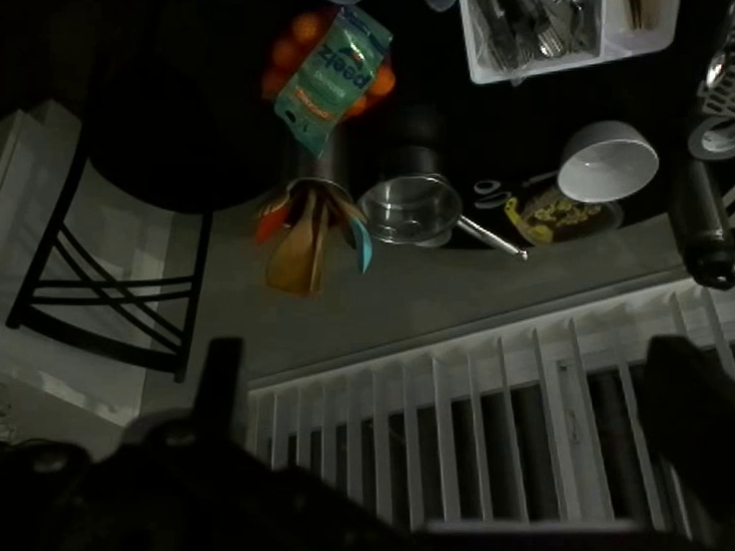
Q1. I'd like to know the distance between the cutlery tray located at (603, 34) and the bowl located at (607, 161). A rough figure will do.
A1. approximately 0.3 m

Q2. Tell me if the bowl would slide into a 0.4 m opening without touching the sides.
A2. yes

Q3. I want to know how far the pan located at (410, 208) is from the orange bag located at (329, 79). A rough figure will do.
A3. approximately 0.4 m

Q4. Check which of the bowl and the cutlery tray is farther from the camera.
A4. the bowl

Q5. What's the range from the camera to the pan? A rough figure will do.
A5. approximately 1.5 m

